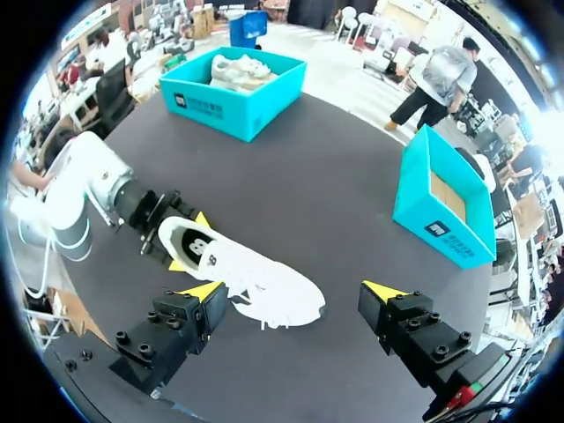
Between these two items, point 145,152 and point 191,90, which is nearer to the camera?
point 191,90

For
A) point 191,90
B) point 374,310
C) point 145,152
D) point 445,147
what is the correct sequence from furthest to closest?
point 445,147 → point 145,152 → point 191,90 → point 374,310

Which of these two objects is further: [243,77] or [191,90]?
[243,77]

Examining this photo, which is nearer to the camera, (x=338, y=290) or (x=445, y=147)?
(x=338, y=290)

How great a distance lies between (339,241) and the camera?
37.8 cm

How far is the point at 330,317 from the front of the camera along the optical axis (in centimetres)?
31.6

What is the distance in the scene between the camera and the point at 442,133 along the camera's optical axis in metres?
2.248

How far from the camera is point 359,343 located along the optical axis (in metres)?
0.300

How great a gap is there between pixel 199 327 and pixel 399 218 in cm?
45.0

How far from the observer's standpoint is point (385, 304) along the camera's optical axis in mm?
77

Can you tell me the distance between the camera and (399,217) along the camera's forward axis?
1.308 ft

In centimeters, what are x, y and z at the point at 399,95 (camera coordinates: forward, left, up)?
(241.3, -189.5, 218.3)

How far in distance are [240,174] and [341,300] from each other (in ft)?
1.128

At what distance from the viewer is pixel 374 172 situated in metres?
0.468

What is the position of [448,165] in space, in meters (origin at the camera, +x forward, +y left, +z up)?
(0.457, -0.534, 0.178)

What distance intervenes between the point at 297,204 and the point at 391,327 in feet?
1.118

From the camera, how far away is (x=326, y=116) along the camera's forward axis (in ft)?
1.726

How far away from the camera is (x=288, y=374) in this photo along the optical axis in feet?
0.853

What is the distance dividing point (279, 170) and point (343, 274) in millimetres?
268

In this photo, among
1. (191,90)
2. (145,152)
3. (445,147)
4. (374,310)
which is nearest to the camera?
(374,310)

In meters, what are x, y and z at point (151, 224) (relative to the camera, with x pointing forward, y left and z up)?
(0.252, 0.249, -0.013)

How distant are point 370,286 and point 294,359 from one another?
0.960 ft

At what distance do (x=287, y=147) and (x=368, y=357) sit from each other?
0.533 metres
